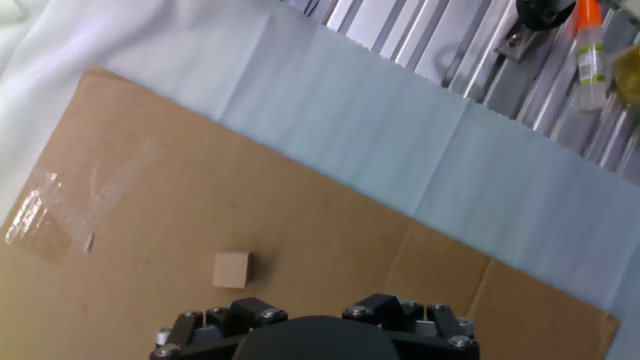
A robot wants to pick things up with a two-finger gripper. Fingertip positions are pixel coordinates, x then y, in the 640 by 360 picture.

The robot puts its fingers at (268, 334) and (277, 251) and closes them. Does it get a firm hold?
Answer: No

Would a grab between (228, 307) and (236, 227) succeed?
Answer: Yes

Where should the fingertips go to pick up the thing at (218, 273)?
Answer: [[207, 266], [261, 268]]

